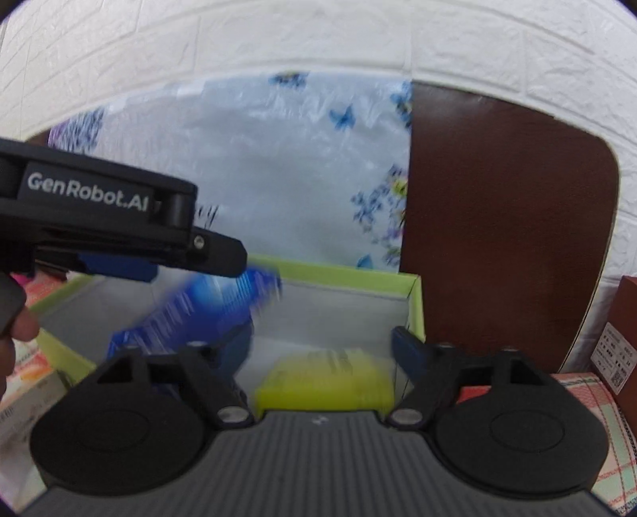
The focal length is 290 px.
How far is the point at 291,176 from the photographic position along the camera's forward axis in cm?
22.3

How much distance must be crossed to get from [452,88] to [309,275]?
0.609 feet

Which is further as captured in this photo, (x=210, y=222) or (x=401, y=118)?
(x=210, y=222)

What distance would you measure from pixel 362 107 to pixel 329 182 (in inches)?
2.46

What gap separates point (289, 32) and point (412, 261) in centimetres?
22.2

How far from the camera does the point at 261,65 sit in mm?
217

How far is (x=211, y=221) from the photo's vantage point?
25.2 cm

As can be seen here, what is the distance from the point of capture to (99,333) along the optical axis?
0.22 meters

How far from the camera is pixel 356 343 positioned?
0.25m

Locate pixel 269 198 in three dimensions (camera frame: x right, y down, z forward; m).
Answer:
(-0.039, -0.048, 0.233)

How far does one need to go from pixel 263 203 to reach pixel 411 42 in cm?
18.5

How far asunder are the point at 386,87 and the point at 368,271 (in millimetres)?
140

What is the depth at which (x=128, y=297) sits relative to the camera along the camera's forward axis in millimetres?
260

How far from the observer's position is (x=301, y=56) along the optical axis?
0.21m

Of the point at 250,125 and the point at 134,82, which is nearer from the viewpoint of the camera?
the point at 250,125

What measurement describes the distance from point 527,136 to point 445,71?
0.272ft

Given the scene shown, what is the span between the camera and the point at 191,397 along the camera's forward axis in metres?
0.07

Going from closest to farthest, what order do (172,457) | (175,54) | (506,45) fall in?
(172,457) < (506,45) < (175,54)

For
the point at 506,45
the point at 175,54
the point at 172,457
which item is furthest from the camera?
the point at 175,54

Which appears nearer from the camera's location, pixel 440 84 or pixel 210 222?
pixel 440 84

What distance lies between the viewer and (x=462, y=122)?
18.2cm

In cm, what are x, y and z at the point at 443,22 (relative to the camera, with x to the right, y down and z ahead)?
(10.4, -19.6, 17.0)

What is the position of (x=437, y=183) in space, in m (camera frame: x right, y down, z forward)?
(0.087, -0.055, 0.201)
